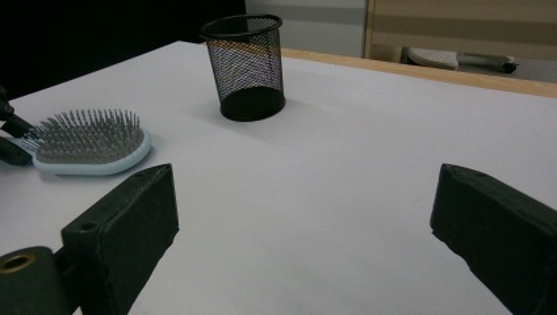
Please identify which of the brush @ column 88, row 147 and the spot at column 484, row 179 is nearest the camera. spot at column 484, row 179
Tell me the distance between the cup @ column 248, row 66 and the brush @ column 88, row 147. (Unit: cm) 17.6
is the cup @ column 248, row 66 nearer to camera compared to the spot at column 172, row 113 Yep.
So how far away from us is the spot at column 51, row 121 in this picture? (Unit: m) 0.297
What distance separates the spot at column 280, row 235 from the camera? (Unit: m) 0.199
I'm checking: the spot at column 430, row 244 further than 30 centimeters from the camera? Nope.
